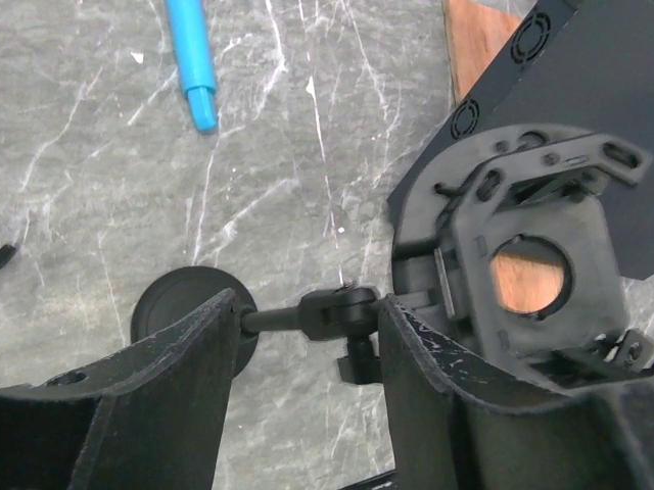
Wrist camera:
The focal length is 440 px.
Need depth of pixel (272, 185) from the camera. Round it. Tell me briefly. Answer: Estimated at 45 cm.
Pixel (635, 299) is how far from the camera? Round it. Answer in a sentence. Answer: That's 68 cm.
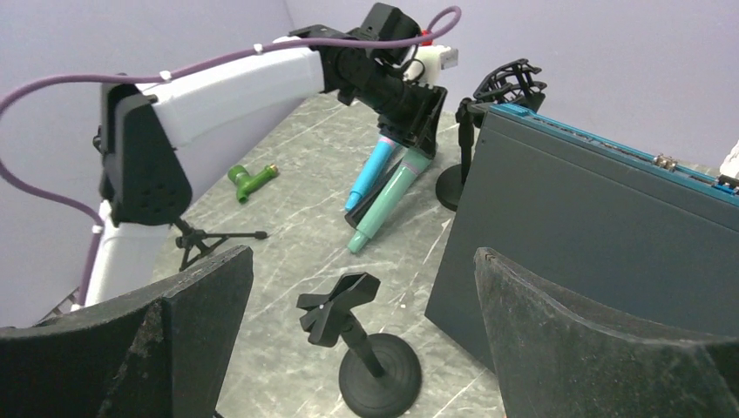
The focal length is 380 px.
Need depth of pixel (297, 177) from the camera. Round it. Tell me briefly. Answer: Estimated at 79 cm.
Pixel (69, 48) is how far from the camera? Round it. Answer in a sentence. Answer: That's 59 cm.
